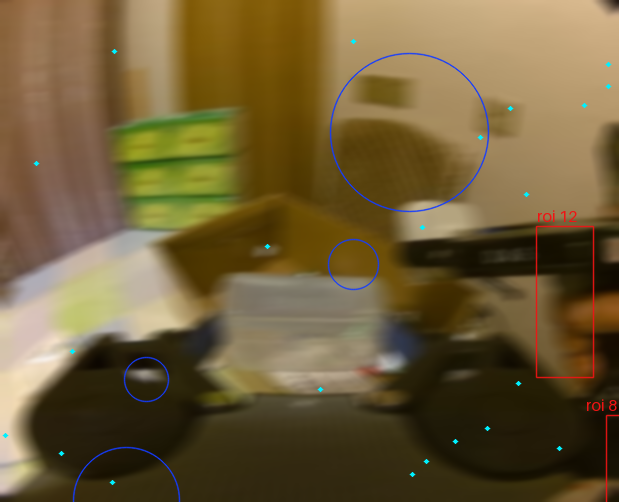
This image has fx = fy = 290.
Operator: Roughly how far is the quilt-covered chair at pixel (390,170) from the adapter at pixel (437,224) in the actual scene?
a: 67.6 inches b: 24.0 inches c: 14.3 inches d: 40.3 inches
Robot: b: 24.0 inches
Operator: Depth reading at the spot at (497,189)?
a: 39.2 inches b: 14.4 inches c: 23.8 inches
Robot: c: 23.8 inches
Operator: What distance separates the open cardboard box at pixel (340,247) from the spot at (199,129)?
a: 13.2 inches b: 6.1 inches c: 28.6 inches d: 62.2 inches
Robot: a: 13.2 inches
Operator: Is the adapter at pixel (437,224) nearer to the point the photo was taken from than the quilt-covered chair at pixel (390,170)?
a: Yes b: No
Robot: a: Yes
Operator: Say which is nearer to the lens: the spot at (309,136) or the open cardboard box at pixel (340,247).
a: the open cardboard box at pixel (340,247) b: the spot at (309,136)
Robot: a: the open cardboard box at pixel (340,247)
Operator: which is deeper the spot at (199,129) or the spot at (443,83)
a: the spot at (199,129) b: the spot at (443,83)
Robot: b: the spot at (443,83)
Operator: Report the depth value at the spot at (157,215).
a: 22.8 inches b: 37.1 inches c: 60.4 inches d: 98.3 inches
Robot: a: 22.8 inches
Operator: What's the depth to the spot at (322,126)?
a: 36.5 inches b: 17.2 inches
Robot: a: 36.5 inches
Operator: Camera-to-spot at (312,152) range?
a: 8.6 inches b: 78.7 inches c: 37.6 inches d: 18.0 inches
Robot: c: 37.6 inches
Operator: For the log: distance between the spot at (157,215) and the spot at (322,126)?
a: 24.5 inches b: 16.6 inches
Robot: a: 24.5 inches
